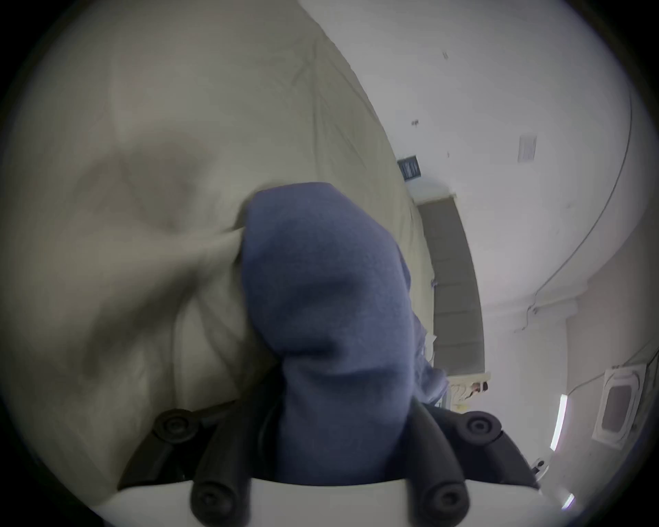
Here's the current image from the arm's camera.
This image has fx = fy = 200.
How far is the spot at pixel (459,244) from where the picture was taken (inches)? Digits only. 41.5
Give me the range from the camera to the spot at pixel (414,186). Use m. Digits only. 1.190
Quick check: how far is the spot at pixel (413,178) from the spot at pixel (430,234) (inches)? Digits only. 15.4
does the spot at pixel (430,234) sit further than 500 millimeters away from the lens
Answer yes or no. Yes
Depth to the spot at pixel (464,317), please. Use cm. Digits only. 84.0
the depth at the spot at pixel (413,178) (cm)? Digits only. 113.4
